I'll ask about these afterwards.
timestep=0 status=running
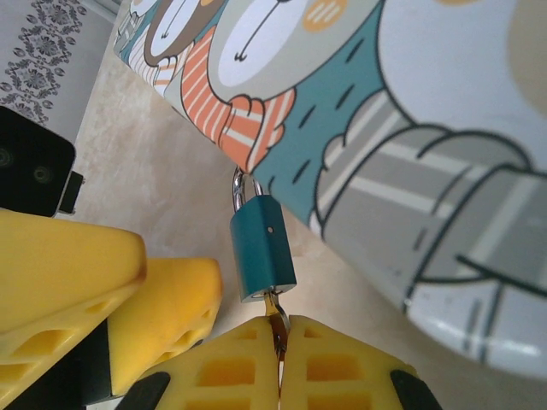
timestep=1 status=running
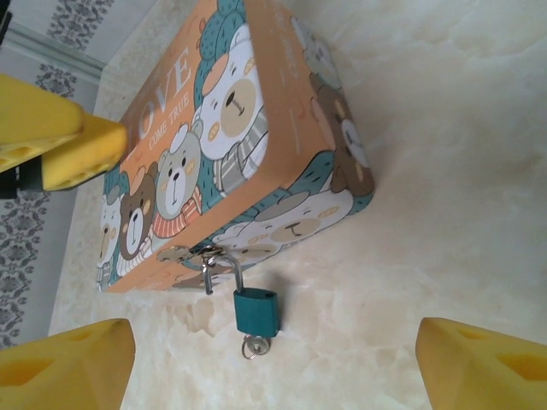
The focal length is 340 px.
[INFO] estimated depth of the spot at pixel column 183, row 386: 25.2 centimeters.
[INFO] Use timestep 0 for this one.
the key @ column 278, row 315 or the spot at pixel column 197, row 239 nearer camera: The key @ column 278, row 315.
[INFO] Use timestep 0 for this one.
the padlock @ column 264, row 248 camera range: 8.8 centimeters.
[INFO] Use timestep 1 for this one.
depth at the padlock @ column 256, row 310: 18.1 centimeters.
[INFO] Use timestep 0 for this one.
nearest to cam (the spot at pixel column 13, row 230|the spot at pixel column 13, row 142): The spot at pixel column 13, row 230.
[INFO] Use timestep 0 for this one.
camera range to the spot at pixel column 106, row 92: 45.4 centimeters.
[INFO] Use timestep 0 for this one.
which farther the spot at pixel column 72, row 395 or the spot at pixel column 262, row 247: The spot at pixel column 72, row 395.
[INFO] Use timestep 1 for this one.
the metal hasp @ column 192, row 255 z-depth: 17.0 centimeters.
